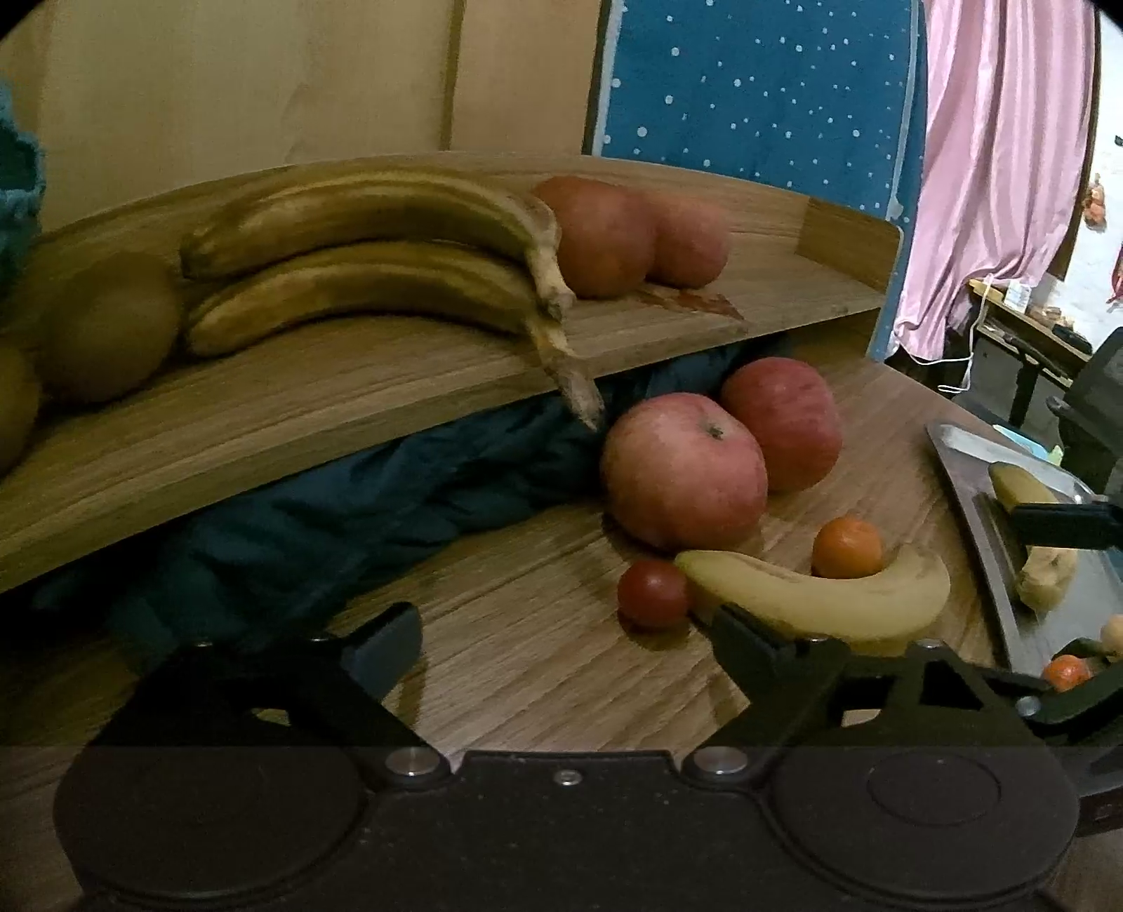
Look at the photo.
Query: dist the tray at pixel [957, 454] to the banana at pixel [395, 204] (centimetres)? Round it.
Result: They're about 39 centimetres apart.
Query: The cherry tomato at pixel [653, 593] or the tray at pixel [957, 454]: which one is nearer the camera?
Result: The cherry tomato is the nearer one.
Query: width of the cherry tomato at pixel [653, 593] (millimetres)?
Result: Best guess: 24 millimetres.
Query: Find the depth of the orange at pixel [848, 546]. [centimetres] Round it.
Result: Looks like 19 centimetres.
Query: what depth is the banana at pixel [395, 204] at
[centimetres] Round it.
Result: 17 centimetres from the camera.
